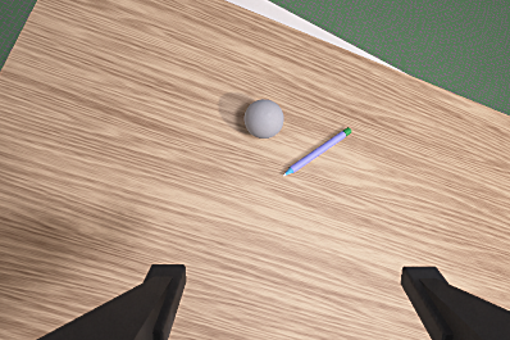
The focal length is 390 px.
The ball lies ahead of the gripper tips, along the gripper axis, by 28.5cm.
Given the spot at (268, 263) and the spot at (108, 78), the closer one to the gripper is the spot at (268, 263).
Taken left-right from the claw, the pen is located 5.3cm to the right.
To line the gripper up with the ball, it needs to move 0.8cm to the left.
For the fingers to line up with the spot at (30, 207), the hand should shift 23.1cm to the left.
